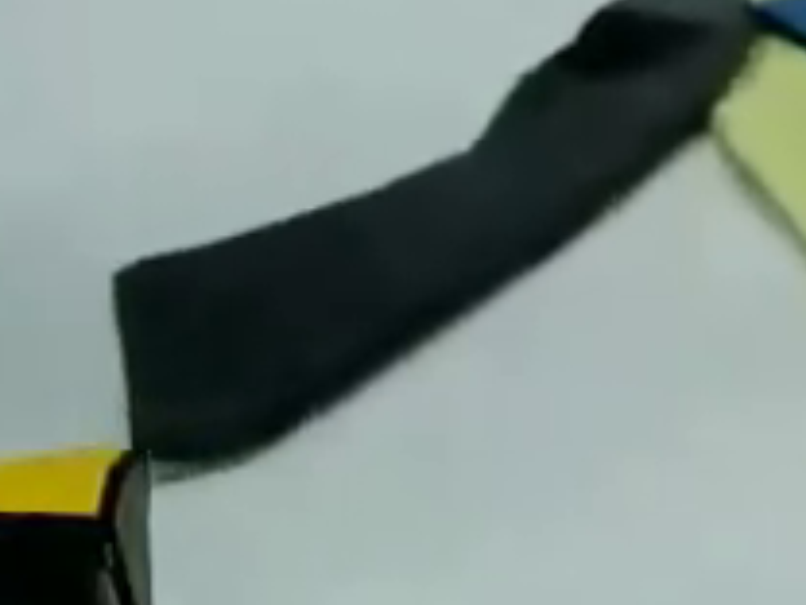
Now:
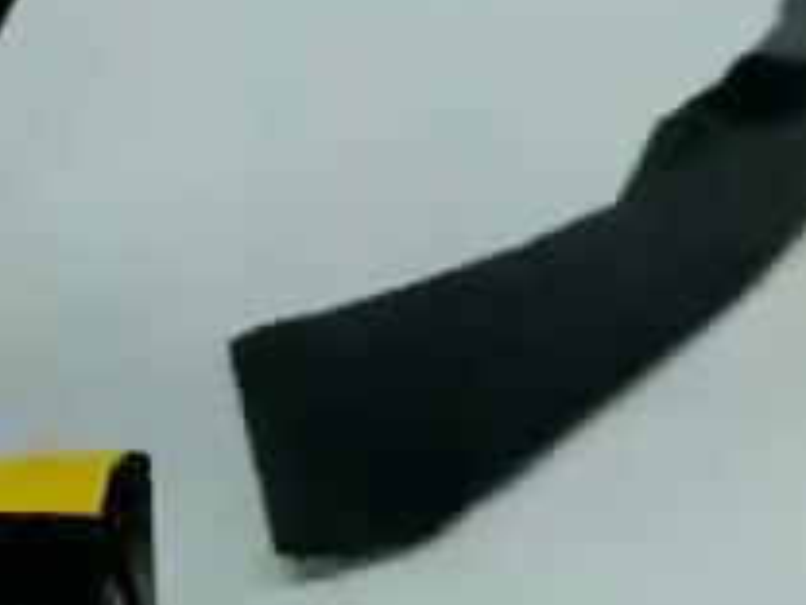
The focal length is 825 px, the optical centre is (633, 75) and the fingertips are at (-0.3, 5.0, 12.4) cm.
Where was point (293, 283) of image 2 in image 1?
[178, 223]
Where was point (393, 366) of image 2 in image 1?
[255, 293]
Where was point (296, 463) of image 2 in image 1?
[164, 379]
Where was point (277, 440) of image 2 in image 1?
[147, 358]
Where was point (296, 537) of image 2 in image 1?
[154, 442]
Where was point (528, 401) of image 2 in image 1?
[370, 324]
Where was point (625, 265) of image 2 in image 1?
[471, 205]
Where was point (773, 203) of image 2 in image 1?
[617, 150]
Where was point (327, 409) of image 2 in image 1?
[196, 331]
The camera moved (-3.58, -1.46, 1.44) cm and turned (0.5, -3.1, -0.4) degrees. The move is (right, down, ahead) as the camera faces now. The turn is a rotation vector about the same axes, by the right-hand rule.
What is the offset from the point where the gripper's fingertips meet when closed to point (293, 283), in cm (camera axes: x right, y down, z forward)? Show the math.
Same point in image 1: (178, 223)
Lens distortion: too large to triangulate
Estimated depth ≈ 25.7 cm
Right of the camera ≈ -11.5 cm
Down from the camera ≈ 7.1 cm
From the fingertips = (right, down, depth) − fingertips = (-11.5, 7.1, 25.7) − (-0.3, 5.0, 12.4) = (-11.2, 2.1, 13.3) cm
If I closed now, would that point be between the fingertips? no
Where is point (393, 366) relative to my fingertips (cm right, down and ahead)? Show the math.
Same point in image 1: (255, 293)
Lens distortion: too large to triangulate
Estimated depth ≈ 22.2 cm
Right of the camera ≈ -7.0 cm
Down from the camera ≈ 8.5 cm
From the fingertips = (right, down, depth) − fingertips = (-7.0, 8.5, 22.2) − (-0.3, 5.0, 12.4) = (-6.7, 3.5, 9.8) cm
If I closed now, would that point be between the fingertips? no
